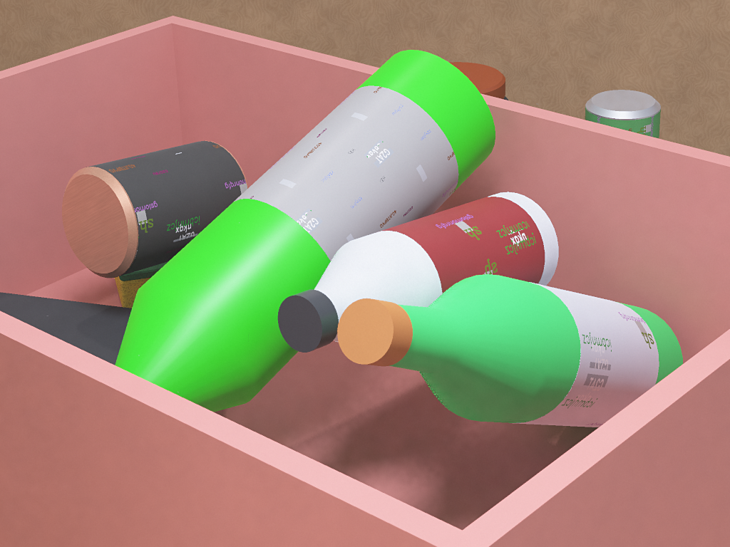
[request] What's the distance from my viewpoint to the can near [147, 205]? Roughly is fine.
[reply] 970 mm
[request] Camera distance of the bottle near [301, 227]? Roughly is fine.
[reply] 845 mm
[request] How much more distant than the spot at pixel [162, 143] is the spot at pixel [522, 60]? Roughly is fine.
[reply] 248 mm
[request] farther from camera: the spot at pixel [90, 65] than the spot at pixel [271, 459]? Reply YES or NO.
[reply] YES
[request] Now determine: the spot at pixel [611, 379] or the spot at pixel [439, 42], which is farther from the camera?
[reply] the spot at pixel [439, 42]
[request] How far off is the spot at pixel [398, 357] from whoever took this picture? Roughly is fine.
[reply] 689 mm
